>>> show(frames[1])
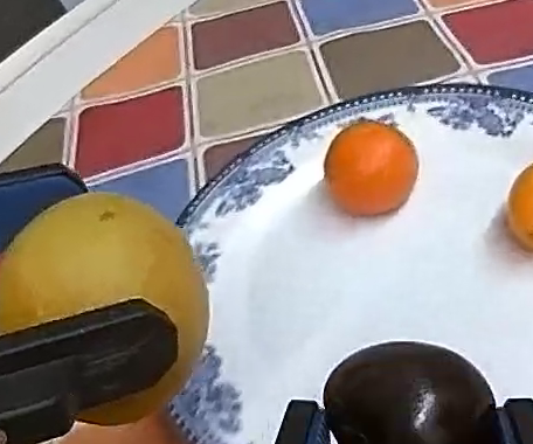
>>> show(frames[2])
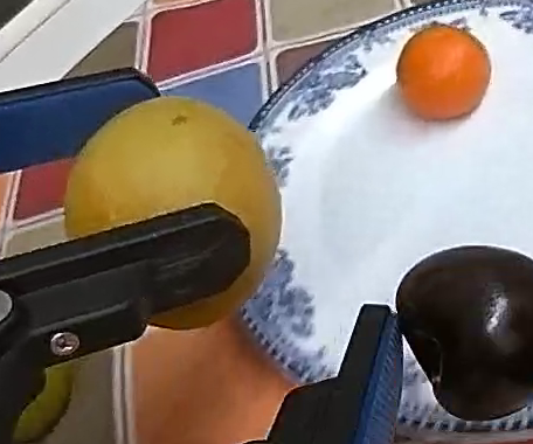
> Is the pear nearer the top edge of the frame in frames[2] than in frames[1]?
Yes
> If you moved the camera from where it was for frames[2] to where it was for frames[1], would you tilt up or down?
Up
